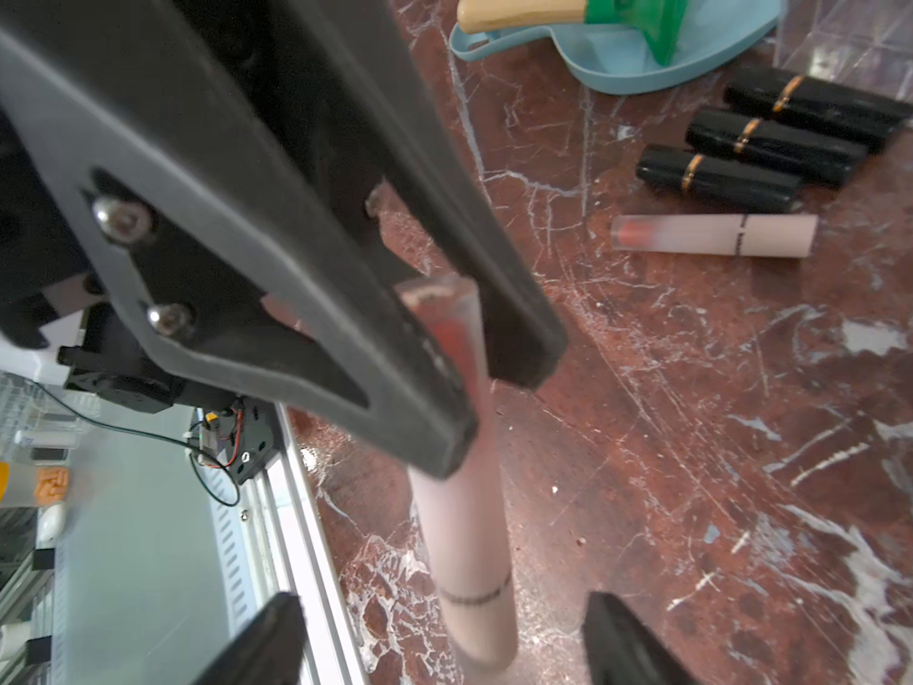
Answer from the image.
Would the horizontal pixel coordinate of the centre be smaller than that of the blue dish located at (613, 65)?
Yes
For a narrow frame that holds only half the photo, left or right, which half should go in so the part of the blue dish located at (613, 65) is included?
Right
